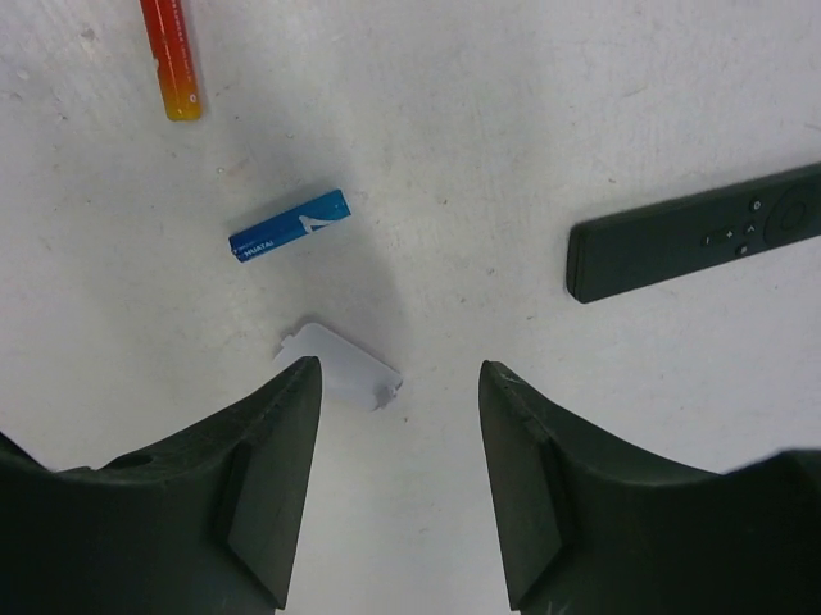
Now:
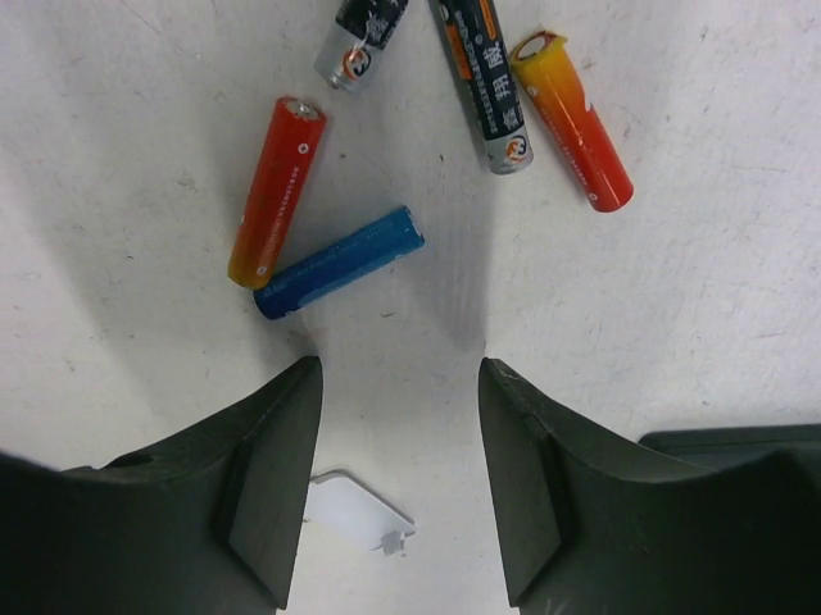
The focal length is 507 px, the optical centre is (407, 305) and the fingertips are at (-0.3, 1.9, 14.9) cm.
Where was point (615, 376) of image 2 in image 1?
[514, 164]
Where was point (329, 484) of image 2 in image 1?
[305, 332]
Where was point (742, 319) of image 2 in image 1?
[601, 79]
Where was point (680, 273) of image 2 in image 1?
[524, 40]
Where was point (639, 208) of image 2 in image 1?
out of view
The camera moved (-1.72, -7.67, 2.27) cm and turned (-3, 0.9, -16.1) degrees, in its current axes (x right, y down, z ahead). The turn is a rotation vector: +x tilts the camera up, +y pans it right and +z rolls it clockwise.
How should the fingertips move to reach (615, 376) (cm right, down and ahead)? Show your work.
In image 1: (514, 164)
Lens distortion: small
Without the rotation = (514, 164) rotated by (3, -0.9, 16.1) degrees = (546, 171)
Parallax in y = 171 − 376 = -205 px
Pixels from centre = 171 − 305 = -134 px
Depth = (focal length × move down − pixels from centre × move ahead) / parallax = (507 × (-7.67) − (-134) × 2.27) / (-205) = (-3888.69 − (-304.18)) / (-205) = -3584.51 / (-205) = 17.5 cm
Right of the camera = (x − centre x) × depth / focal length = (615 − 407) × 17.5 / 507 = 7.2 cm
Down from the camera = (y − centre y) × depth / focal length = (376 − 305) × 17.5 / 507 = 2.5 cm
From the fingertips = (right, down, depth) − fingertips = (7.2, 2.5, 17.5) − (-0.3, 1.9, 14.9) = (7.5, 0.6, 2.6) cm
Would the fingertips close on that exact spot? no
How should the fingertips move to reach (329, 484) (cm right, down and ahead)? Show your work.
In image 1: (305, 332)
Lens distortion: small
Without the rotation = (305, 332) rotated by (3, -0.9, 16.1) degrees = (297, 275)
Parallax in y = 275 − 484 = -209 px
Pixels from centre = 275 − 305 = -30 px
Depth = (focal length × move down − pixels from centre × move ahead) / parallax = (507 × (-7.67) − (-30) × 2.27) / (-209) = (-3888.69 − (-68.1)) / (-209) = -3820.59 / (-209) = 18.3 cm
Right of the camera = (x − centre x) × depth / focal length = (329 − 407) × 18.3 / 507 = -2.8 cm
Down from the camera = (y − centre y) × depth / focal length = (484 − 305) × 18.3 / 507 = 6.5 cm
From the fingertips = (right, down, depth) − fingertips = (-2.8, 6.5, 18.3) − (-0.3, 1.9, 14.9) = (-2.5, 4.6, 3.4) cm
Would the fingertips close on that exact spot? no
